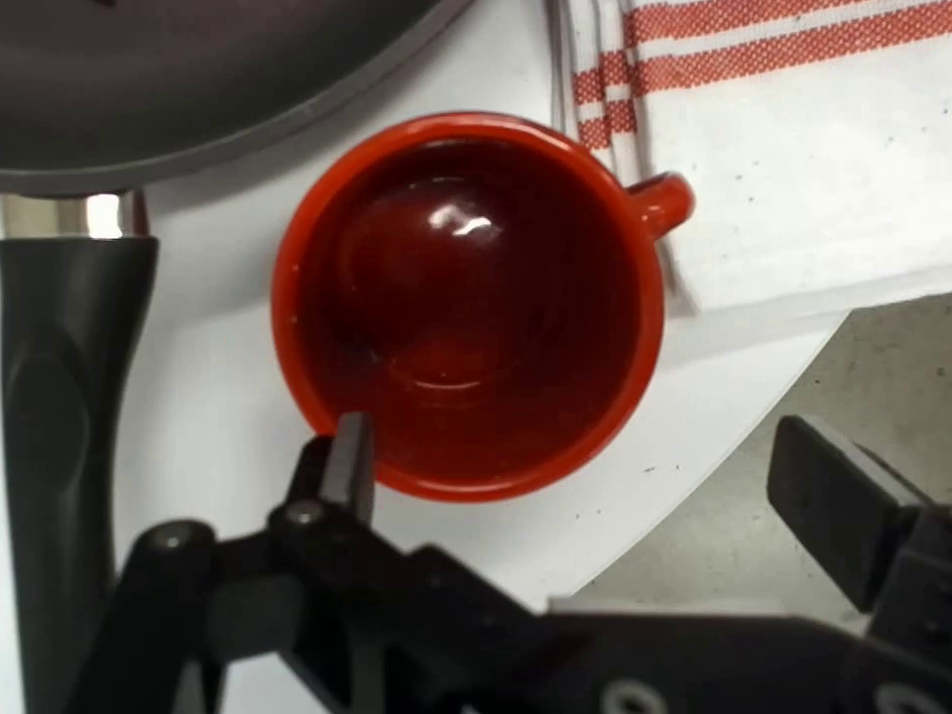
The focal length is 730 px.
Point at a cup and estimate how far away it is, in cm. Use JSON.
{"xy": [465, 308], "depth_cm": 24.1}
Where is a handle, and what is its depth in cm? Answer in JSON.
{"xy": [663, 201], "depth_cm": 18.5}
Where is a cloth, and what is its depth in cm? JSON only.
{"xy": [853, 117], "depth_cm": 22.5}
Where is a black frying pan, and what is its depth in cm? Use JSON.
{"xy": [68, 100], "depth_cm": 22.3}
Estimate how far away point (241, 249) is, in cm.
24.0
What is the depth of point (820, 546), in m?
0.14
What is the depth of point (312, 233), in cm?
16.5
